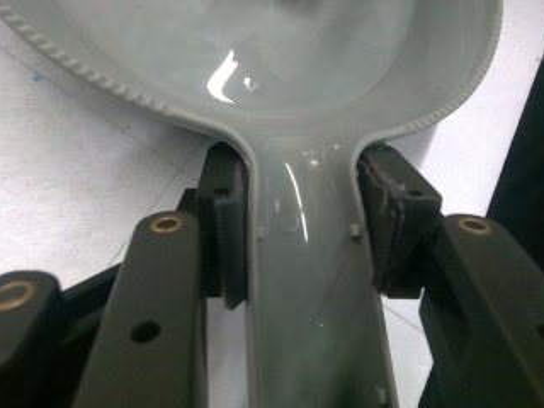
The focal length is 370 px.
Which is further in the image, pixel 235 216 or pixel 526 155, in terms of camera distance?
pixel 526 155

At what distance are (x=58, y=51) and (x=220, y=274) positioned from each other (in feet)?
0.201

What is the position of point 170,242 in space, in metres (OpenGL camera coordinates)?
(-0.020, -0.007, -0.072)

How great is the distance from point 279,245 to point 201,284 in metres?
0.027

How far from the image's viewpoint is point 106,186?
10.7 centimetres

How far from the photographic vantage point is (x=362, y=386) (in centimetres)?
7.5

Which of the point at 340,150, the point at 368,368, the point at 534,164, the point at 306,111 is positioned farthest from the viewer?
the point at 534,164

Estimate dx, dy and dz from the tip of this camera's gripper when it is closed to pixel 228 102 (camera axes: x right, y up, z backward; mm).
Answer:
(-19, 27, -7)

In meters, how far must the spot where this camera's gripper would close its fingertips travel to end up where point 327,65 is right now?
0.050

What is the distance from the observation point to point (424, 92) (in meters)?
0.119

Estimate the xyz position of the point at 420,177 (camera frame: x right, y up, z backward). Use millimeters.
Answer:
(35, 6, -86)

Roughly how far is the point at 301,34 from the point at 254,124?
0.046m

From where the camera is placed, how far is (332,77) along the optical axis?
0.128 meters

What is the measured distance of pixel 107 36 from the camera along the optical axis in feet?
0.352

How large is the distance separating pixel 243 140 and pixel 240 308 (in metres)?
0.050

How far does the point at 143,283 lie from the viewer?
0.203 feet

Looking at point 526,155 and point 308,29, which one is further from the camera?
point 526,155

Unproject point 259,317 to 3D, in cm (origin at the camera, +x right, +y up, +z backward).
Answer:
(-0.3, -2.5, -8.2)

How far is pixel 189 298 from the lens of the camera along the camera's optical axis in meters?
0.059

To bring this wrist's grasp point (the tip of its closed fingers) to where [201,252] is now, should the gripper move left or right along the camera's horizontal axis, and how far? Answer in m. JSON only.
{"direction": "left", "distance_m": 0.019}

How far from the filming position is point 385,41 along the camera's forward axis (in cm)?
13.8

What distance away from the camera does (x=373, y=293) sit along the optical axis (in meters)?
0.085

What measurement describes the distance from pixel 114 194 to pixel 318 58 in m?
0.081

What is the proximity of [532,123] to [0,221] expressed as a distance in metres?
0.366

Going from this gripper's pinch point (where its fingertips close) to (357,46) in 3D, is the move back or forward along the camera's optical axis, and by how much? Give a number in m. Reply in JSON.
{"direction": "forward", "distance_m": 0.026}

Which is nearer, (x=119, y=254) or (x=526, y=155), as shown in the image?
(x=119, y=254)

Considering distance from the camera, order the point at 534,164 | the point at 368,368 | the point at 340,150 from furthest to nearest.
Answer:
1. the point at 534,164
2. the point at 340,150
3. the point at 368,368
